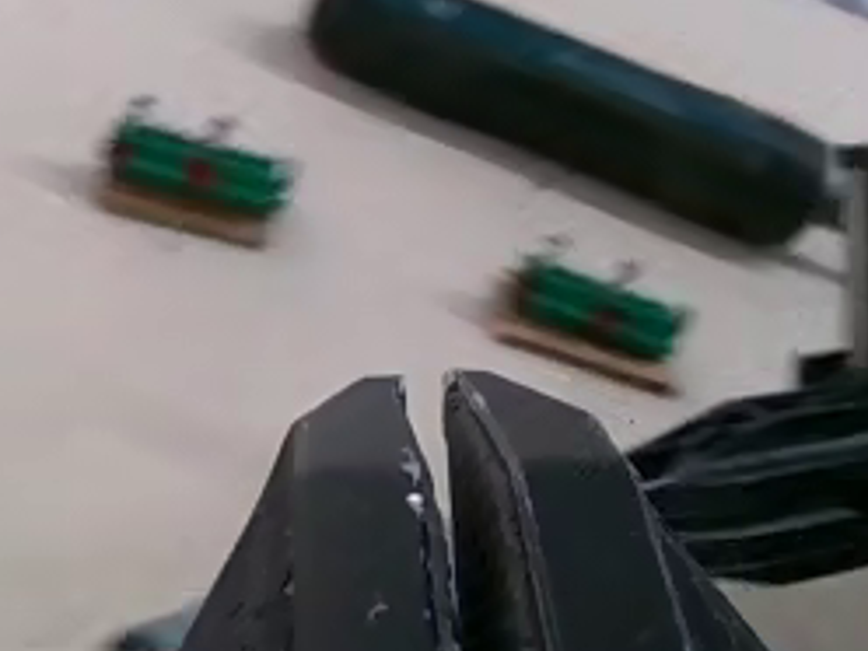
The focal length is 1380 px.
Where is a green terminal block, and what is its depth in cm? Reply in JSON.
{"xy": [180, 180], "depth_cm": 34.5}
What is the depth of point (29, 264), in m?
0.32
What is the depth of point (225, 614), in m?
0.07
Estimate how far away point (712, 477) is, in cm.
24.5
